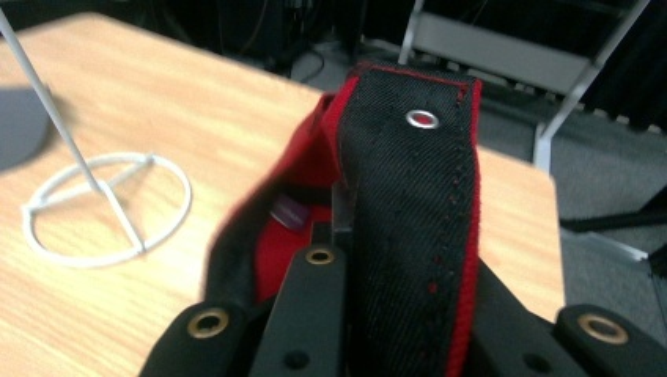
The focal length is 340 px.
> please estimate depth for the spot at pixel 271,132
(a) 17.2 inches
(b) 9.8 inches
(a) 17.2 inches
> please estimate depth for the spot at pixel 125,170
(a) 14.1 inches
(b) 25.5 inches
(a) 14.1 inches
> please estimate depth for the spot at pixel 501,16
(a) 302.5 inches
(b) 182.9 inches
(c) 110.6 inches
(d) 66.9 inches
(d) 66.9 inches
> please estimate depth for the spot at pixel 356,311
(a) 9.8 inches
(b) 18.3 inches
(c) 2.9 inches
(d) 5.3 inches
(c) 2.9 inches
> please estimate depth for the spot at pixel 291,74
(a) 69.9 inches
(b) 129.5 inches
(a) 69.9 inches
